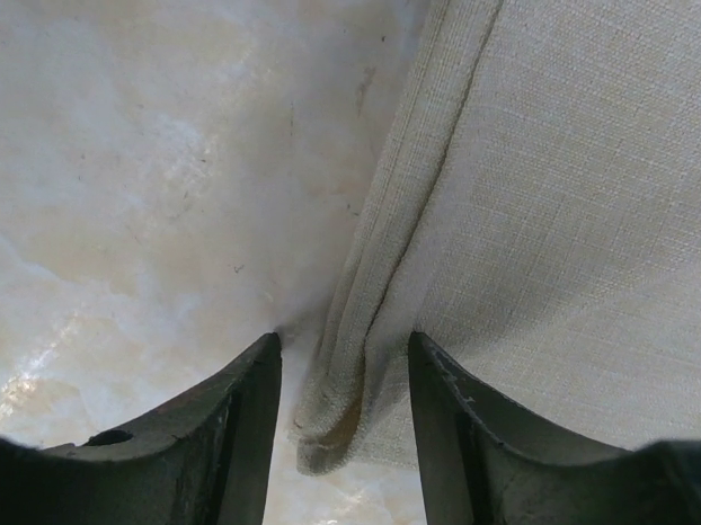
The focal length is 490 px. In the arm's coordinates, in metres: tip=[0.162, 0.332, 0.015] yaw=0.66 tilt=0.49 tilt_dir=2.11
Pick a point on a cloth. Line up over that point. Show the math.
Cloth: at (594, 239)
Spot straight below the gripper: (344, 340)
Offset right in the image ≈ 0.072 m
Offset up in the image ≈ 0.033 m
Image right, in the arm's axes = (cos(yaw), sin(yaw)) = (cos(0.66), sin(0.66)) = (0.790, 0.613)
Image up, in the arm's axes = (-sin(yaw), cos(yaw)) = (-0.613, 0.790)
Move = offset right × image right + offset up × image up = 0.072 × (0.790, 0.613) + 0.033 × (-0.613, 0.790) = (0.037, 0.070) m
Goal = tip + move = (0.162, 0.332) + (0.037, 0.070) = (0.199, 0.402) m
Distance to move = √(0.037² + 0.070²) = 0.079 m
Lined up already (within 0.02 m)? 0.079 ≥ 0.02, so no
